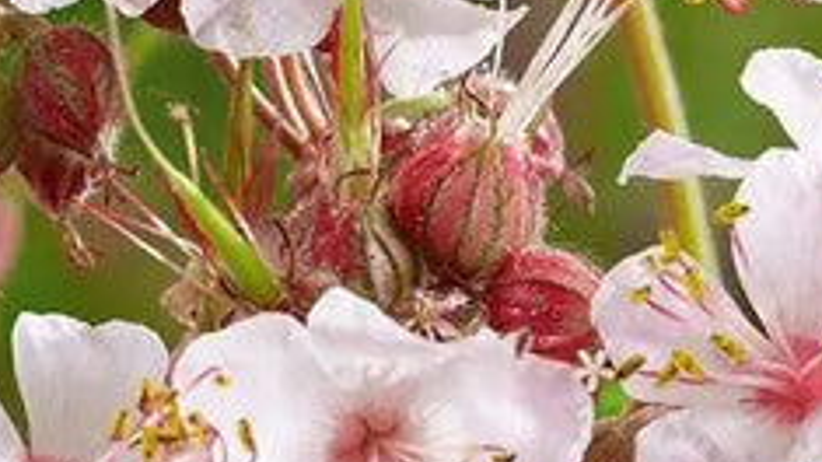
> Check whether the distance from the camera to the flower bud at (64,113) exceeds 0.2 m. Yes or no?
yes
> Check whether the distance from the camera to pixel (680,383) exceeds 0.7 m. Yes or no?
no
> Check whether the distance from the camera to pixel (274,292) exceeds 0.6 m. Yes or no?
no
